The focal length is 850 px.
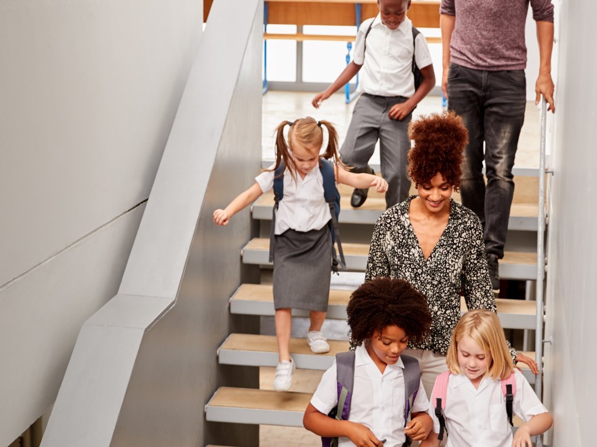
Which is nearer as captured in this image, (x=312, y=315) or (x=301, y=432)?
(x=312, y=315)

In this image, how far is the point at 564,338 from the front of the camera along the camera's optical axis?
2.79m

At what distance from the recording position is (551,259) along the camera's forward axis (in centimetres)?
425

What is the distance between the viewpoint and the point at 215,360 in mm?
4518

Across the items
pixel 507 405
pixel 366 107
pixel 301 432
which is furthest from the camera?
pixel 301 432

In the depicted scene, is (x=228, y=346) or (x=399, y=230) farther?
(x=228, y=346)

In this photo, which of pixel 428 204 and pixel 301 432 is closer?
pixel 428 204

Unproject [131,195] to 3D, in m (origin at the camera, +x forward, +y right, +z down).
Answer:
(4.13, -0.81, -0.14)

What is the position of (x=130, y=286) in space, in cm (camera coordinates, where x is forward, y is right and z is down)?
(373, -74, 28)

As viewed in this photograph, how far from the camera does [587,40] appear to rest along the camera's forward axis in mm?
2475

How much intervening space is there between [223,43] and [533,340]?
434 centimetres

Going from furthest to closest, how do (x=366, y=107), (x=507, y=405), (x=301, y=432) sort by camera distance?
1. (x=301, y=432)
2. (x=366, y=107)
3. (x=507, y=405)

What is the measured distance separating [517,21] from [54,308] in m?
2.55

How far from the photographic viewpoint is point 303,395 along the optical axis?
14.2ft

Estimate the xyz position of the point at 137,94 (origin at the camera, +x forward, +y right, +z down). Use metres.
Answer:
(4.14, -0.78, -0.63)

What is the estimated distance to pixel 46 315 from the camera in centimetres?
329

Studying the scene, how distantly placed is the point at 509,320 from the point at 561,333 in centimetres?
135

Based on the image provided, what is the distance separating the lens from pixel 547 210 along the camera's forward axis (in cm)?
505

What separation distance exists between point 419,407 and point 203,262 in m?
1.38

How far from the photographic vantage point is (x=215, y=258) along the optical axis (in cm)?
436

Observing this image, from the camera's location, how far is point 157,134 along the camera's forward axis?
175 inches

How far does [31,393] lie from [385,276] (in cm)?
145

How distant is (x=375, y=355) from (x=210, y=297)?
1.30m
